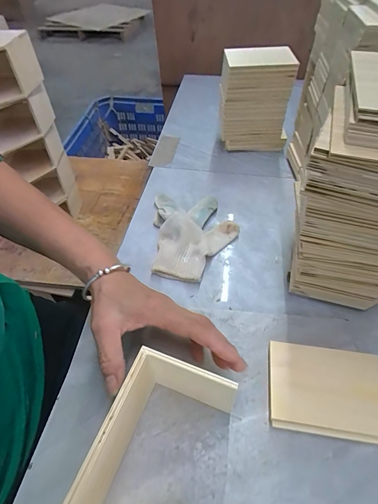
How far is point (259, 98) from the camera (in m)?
0.509
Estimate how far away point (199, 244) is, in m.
0.423
